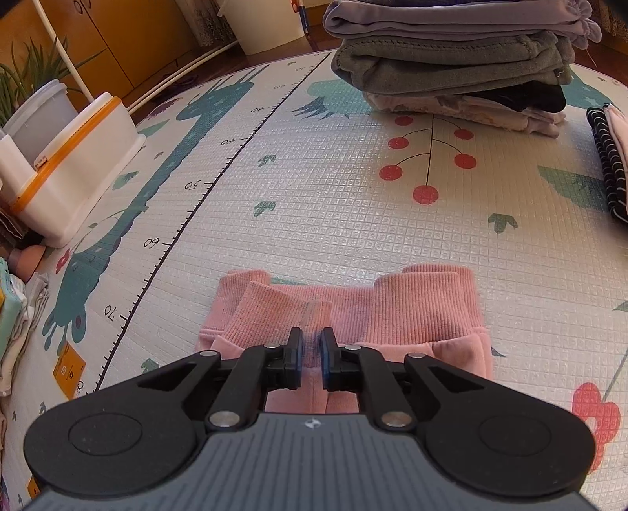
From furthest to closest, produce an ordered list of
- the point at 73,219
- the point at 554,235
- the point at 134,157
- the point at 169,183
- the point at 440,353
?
the point at 134,157, the point at 73,219, the point at 169,183, the point at 554,235, the point at 440,353

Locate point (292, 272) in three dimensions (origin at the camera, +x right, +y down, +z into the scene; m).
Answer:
(-0.014, 0.005, 0.232)

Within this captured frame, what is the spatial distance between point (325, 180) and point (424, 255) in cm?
13.2

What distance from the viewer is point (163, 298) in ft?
0.865

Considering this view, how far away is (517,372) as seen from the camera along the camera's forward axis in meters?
0.135

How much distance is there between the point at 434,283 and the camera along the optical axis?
0.502 ft

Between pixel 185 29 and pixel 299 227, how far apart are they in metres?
1.680

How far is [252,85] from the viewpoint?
22.54 inches

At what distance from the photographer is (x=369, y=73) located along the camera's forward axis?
24.4 centimetres

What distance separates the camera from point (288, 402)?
0.456 ft

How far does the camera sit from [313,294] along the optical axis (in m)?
0.203

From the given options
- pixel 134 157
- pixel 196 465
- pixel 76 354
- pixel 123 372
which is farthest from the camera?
pixel 134 157

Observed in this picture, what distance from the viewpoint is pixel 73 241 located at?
453mm

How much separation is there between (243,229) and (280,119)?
0.223 meters

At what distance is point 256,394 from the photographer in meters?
0.067

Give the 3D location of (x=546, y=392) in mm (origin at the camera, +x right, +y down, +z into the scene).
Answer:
(142, 76, 120)

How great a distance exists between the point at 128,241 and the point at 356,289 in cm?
32.8

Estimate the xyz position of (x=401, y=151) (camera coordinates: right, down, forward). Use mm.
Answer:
(94, -118, 276)

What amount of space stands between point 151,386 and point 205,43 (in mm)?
1647

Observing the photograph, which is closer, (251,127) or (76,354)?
(76,354)

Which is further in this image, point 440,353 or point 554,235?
point 554,235

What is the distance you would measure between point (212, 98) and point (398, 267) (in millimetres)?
664
